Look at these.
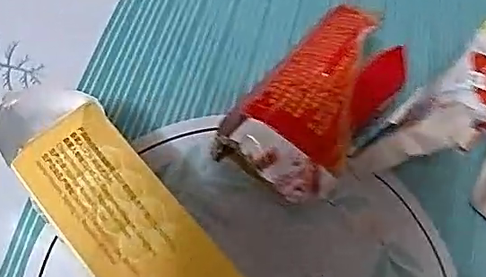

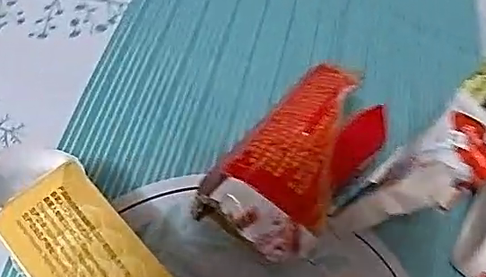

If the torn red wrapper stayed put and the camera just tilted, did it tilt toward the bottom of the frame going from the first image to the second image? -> no
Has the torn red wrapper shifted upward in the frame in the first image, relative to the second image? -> yes
